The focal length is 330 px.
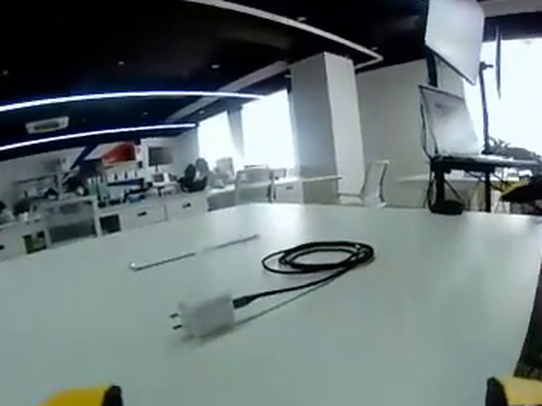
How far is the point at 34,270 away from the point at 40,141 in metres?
7.005

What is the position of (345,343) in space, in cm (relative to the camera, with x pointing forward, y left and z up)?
(25.7, -6.3, -12.0)

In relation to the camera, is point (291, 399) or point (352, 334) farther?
point (352, 334)

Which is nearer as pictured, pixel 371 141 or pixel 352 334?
pixel 352 334

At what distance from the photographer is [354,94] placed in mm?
4790

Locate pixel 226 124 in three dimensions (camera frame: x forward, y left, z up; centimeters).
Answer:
(716.8, 101.6, 177.7)

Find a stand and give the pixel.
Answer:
(447, 187)

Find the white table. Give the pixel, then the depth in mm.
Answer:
[258,394], 201 mm

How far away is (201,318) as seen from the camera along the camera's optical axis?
0.297m

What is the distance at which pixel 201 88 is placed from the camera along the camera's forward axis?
5.825 metres

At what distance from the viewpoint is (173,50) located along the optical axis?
155.73 inches

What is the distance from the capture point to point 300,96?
15.956 ft

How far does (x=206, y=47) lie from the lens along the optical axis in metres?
4.101

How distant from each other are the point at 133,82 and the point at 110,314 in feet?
17.354

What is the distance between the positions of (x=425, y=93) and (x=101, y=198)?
5.704 meters

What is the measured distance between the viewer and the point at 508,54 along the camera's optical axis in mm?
3289

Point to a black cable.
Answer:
(315, 258)

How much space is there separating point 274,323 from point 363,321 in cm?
9.0

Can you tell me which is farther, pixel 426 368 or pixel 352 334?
pixel 352 334

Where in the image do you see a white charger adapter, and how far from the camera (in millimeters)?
[204,315], 299 millimeters

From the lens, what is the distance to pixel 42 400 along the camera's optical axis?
0.608 ft
